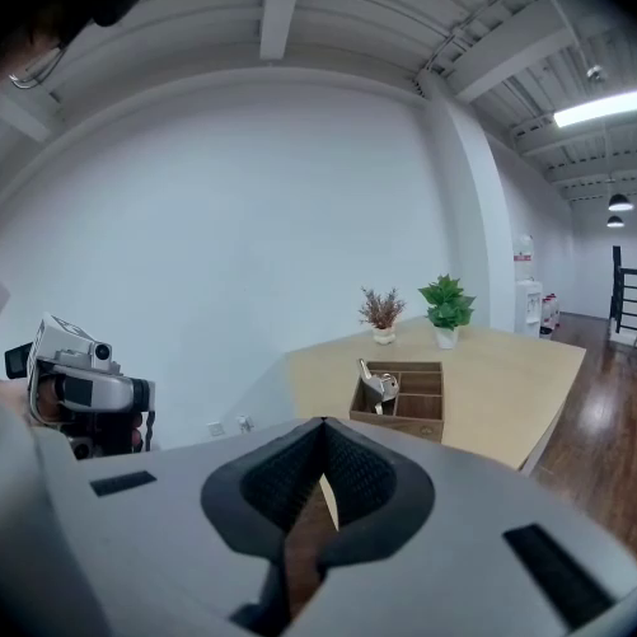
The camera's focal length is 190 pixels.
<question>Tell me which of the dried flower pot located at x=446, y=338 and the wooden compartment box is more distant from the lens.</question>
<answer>dried flower pot</answer>
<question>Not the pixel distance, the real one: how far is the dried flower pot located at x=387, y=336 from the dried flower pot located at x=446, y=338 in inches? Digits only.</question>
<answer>11.0</answer>
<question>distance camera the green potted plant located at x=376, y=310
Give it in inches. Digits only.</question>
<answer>34.7</answer>
